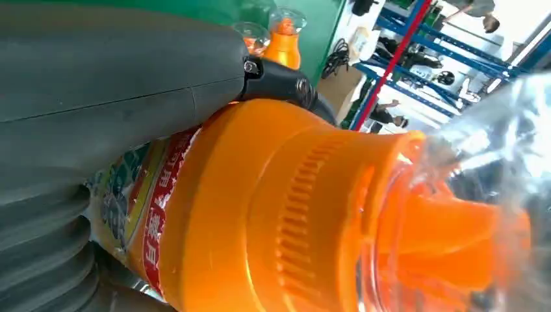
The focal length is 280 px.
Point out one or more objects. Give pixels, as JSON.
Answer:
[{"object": "bottle", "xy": [279, 214]}]

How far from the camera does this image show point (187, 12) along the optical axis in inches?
12.01
